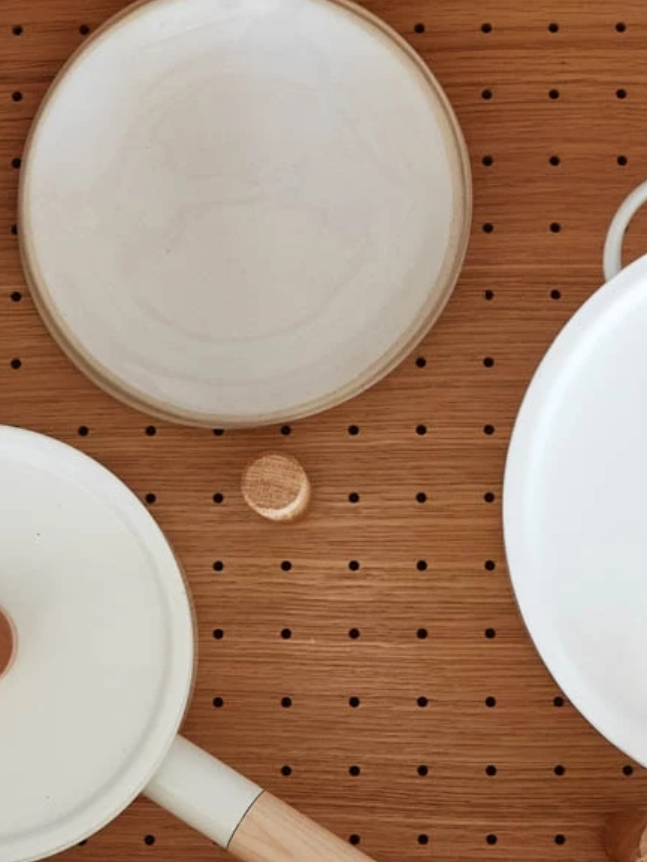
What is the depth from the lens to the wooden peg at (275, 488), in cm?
75.0
